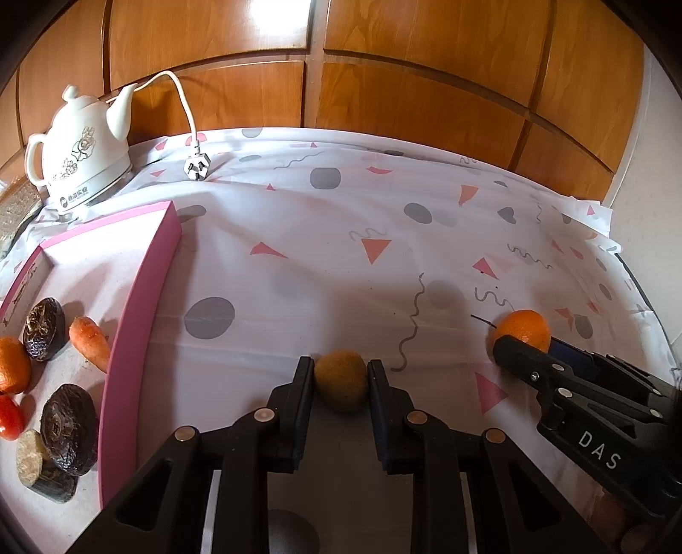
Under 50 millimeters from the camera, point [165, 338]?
No.
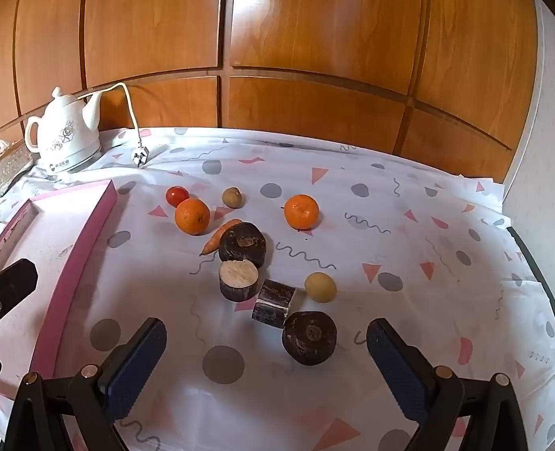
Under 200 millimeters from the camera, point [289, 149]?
No.
